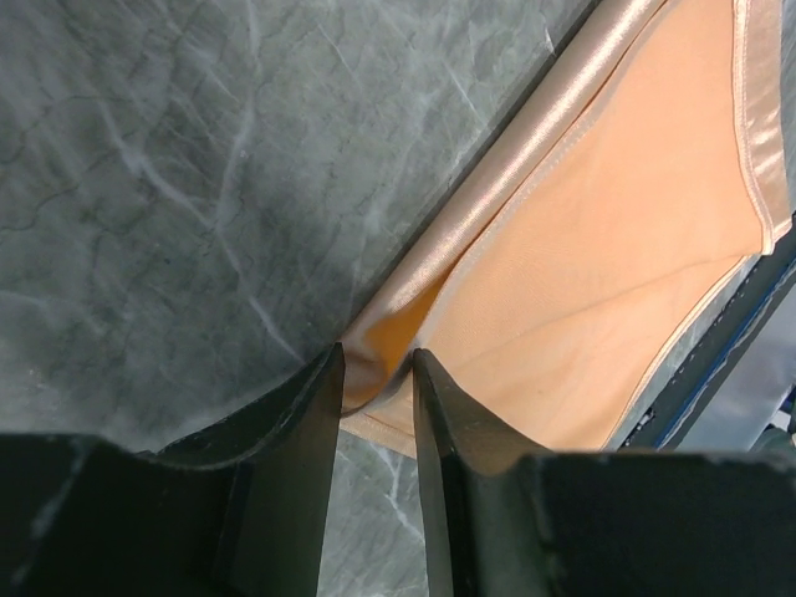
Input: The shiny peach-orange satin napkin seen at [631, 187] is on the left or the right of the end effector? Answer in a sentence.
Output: Measured against the claw, the shiny peach-orange satin napkin lies right.
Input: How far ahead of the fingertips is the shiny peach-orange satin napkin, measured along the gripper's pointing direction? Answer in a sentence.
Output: The approach-axis offset between the TCP and the shiny peach-orange satin napkin is 9.5 cm.
